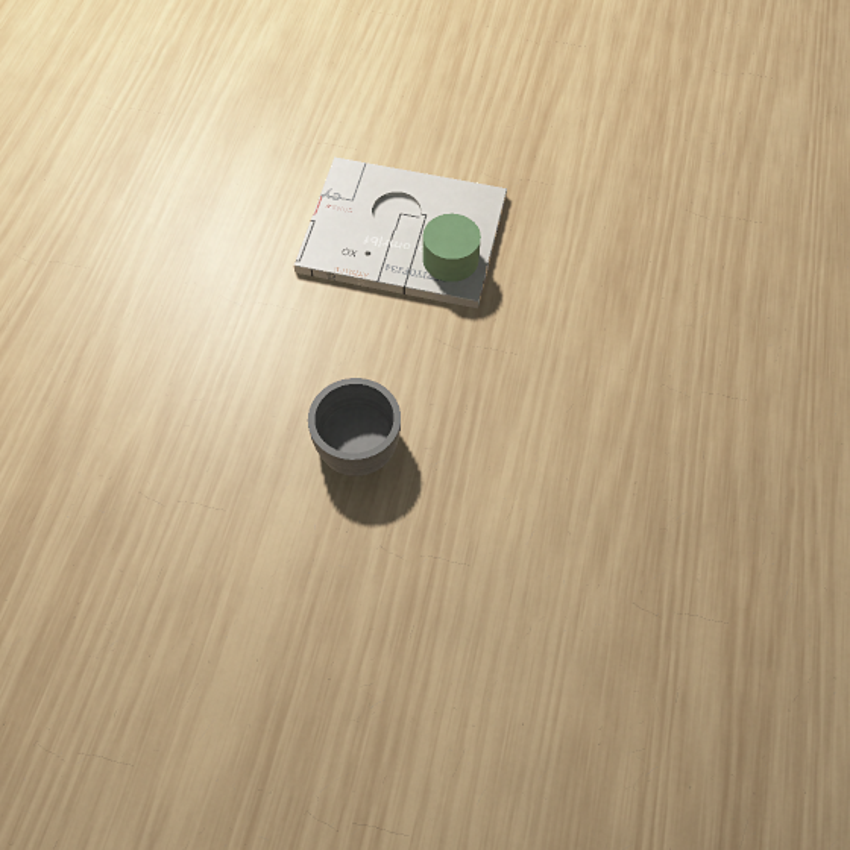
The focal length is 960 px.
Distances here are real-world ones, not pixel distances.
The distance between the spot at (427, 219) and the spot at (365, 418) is 17.2 centimeters.
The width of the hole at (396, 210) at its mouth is 3.7 centimeters.
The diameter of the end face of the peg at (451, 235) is 4.0 centimeters.
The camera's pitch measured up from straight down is 28°.
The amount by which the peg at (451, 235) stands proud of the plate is 2.6 centimeters.
